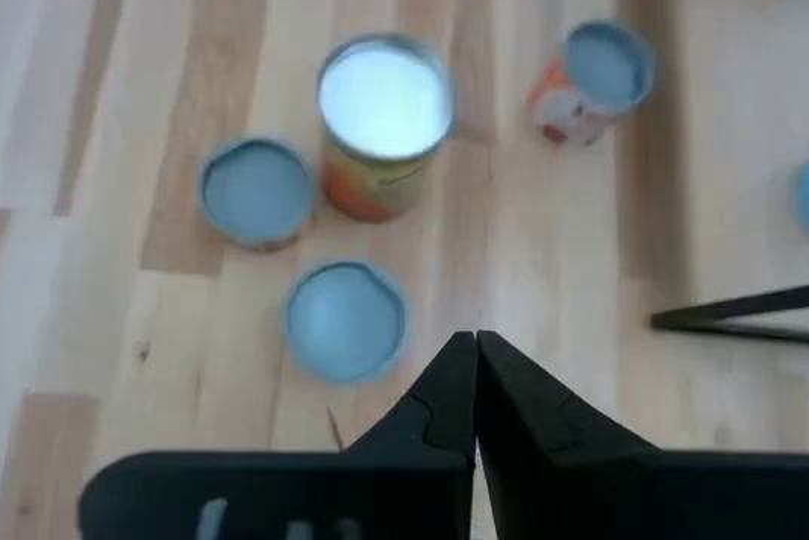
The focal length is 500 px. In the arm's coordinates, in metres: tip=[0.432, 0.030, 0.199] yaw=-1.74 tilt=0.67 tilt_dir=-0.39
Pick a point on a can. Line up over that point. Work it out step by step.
Can: pixel (384, 78)
Where the gripper would land: (388, 397)
Error right in the image: about -0.016 m
Error up in the image: about 0.146 m
Image right, in the arm's axes = (cos(yaw), sin(yaw)) = (cos(-1.74), sin(-1.74)) = (-0.168, -0.986)
Image up, in the arm's axes = (-sin(yaw), cos(yaw)) = (0.986, -0.168)
Move = error right * image right + error up * image up = -0.016 * (-0.168, -0.986) + 0.146 * (0.986, -0.168) = (0.147, -0.009) m
New position = tip + move = (0.432, 0.030) + (0.147, -0.009) = (0.579, 0.021) m
Length of the move = sqrt(0.147^2 + (-0.009)^2) = 0.147 m
Lined up before moving (within 0.02 m)? 0.147 >= 0.02, so no
